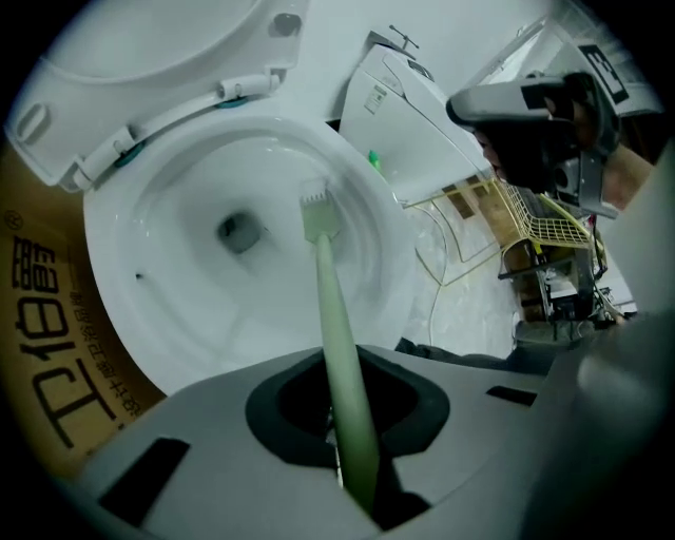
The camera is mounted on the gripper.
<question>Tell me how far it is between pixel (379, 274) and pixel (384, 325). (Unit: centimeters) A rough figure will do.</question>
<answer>approx. 6 centimetres</answer>
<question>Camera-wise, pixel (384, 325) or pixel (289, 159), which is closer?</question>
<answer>pixel (384, 325)</answer>
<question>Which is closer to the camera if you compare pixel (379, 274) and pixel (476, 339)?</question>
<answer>pixel (379, 274)</answer>
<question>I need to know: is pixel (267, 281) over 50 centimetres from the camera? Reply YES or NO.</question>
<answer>NO</answer>
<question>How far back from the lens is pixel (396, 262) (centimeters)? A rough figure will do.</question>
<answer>approx. 18 centimetres</answer>
